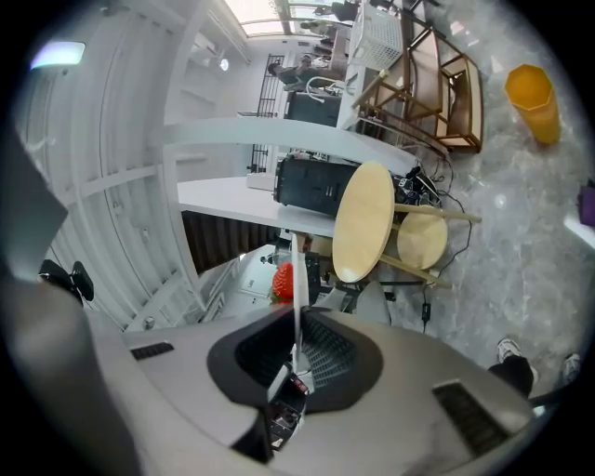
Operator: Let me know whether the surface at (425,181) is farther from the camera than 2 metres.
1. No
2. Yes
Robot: 1. No
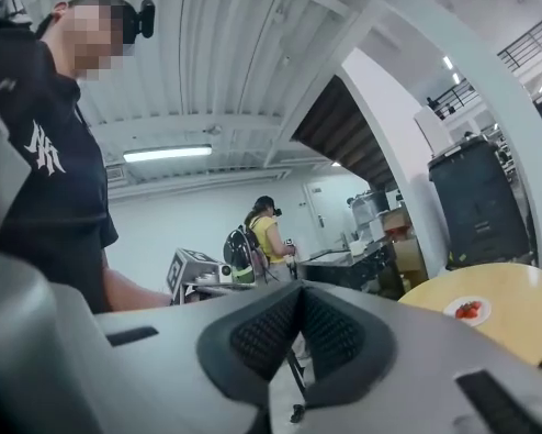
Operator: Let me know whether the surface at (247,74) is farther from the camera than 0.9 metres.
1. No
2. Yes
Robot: 2. Yes
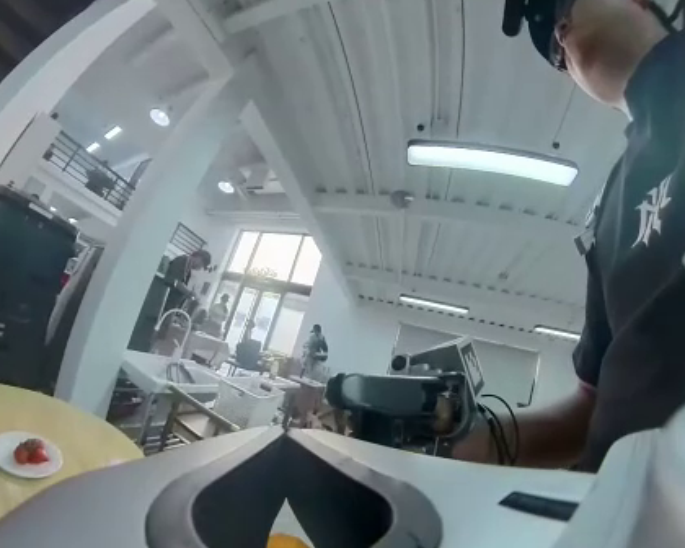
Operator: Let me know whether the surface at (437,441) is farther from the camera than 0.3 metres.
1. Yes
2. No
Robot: 2. No
